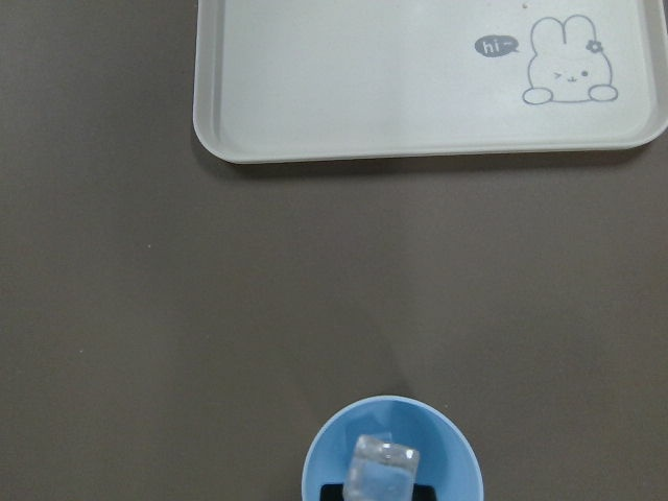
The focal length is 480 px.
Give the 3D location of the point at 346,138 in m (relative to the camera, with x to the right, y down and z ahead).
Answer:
(0.007, -0.074, 0.321)

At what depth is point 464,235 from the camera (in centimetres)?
30.4

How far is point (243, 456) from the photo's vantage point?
291mm

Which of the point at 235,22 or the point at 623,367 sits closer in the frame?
the point at 623,367

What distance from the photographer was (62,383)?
1.014 ft

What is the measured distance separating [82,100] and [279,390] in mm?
246

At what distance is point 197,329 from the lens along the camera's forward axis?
0.31m

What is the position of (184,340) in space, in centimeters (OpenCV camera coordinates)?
(-9.6, 5.8, 30.7)

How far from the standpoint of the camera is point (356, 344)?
29.7cm

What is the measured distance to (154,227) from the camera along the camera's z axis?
32.3 cm

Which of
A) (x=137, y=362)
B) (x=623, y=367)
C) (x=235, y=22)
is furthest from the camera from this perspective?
(x=235, y=22)

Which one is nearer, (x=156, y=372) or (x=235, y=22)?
(x=156, y=372)

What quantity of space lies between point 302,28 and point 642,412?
325 millimetres

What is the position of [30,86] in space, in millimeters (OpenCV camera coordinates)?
(-222, -119, 350)

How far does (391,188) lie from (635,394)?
188 mm

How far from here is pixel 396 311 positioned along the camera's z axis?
0.981 feet

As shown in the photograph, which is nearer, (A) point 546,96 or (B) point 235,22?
(A) point 546,96

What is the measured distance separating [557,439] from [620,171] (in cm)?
16.8

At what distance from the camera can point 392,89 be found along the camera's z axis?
1.063ft

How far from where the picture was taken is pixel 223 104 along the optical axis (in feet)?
1.09

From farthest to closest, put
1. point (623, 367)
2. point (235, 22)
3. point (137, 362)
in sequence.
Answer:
1. point (235, 22)
2. point (137, 362)
3. point (623, 367)

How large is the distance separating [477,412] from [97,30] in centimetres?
37.1

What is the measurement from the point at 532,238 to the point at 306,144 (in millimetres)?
157
